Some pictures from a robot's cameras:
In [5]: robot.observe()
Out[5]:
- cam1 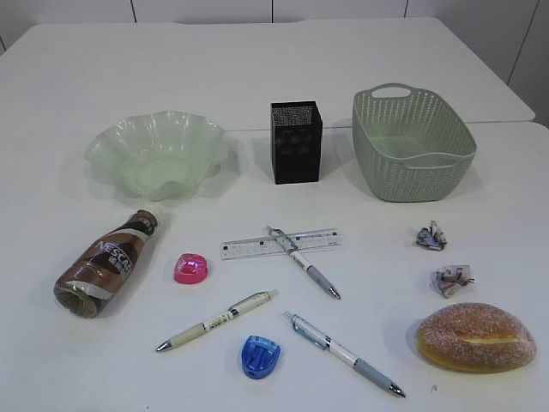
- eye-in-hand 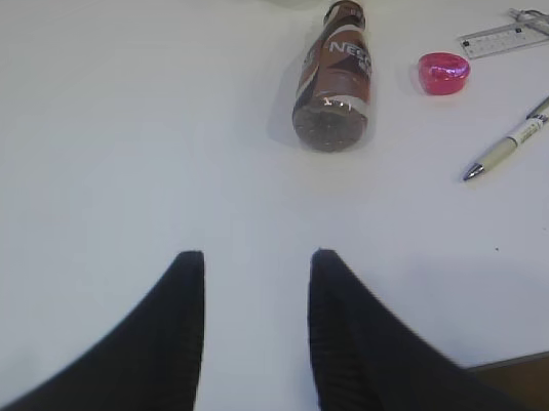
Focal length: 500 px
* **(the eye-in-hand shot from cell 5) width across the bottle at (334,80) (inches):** 2
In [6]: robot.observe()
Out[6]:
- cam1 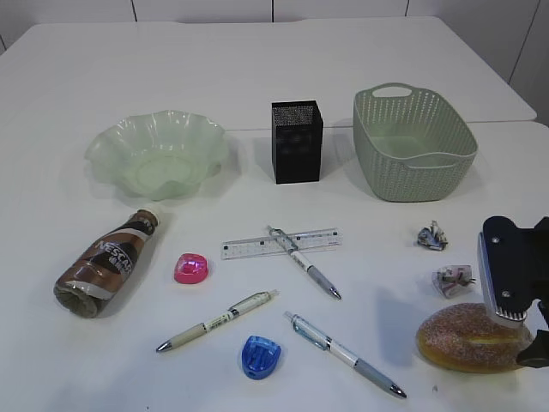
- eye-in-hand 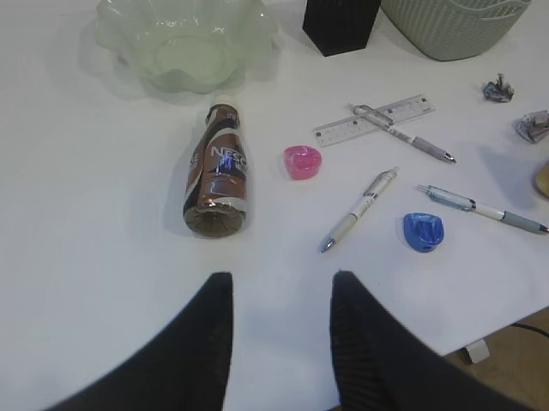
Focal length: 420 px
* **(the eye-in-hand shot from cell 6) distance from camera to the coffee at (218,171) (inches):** 15
